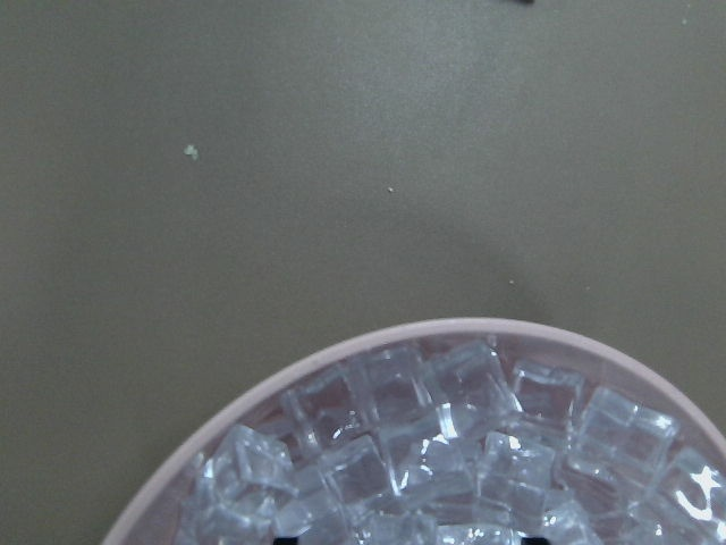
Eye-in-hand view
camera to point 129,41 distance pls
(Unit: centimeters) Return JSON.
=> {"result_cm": 21.2}
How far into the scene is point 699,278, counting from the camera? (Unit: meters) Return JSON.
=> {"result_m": 0.265}
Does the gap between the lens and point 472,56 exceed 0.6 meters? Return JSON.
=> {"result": false}
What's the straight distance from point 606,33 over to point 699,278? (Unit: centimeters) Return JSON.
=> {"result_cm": 13.1}
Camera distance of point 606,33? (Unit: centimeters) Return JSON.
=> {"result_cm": 25.9}
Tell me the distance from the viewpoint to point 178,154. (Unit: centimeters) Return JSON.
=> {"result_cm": 21.4}
